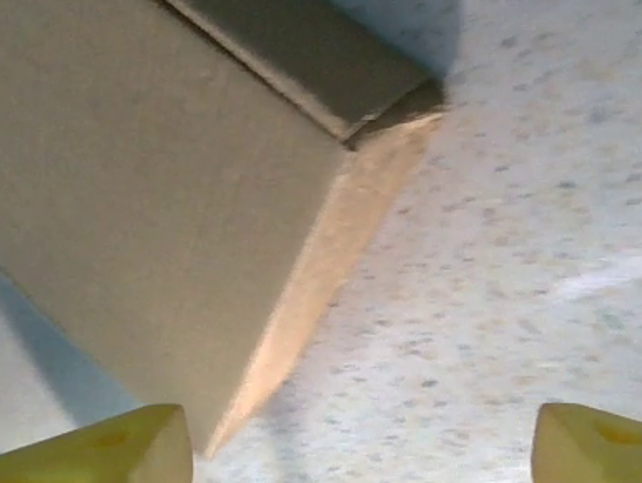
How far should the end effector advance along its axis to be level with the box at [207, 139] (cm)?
9.8 cm.
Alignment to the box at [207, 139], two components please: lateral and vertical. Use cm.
Shift it 4.1 cm left and 0.8 cm up.
